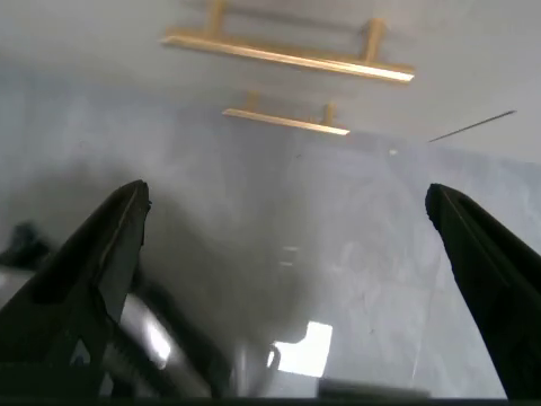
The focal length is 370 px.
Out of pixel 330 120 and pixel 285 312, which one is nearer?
pixel 330 120

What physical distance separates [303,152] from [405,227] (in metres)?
0.202

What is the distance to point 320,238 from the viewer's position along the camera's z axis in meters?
0.605

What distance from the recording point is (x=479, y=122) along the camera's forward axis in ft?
1.189

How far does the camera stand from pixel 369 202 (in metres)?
0.598

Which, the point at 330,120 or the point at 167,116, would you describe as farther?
the point at 167,116

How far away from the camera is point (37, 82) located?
0.629 metres

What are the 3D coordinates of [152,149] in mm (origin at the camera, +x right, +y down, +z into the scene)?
(-197, -90, 617)

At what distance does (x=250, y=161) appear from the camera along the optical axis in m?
0.607

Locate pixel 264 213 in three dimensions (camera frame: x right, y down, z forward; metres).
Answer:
(-0.009, 0.017, 0.608)

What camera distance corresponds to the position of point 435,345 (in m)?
0.608

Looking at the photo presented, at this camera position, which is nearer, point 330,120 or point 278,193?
point 330,120

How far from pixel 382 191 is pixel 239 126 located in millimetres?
254

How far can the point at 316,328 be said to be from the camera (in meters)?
0.628

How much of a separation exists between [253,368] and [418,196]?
15.76 inches

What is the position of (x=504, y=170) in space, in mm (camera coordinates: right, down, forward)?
(370, -51, 588)

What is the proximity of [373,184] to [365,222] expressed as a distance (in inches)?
2.47

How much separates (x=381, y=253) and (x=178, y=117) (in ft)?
1.313

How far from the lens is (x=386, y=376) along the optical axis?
627 mm

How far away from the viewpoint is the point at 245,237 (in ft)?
2.016

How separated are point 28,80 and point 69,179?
187mm
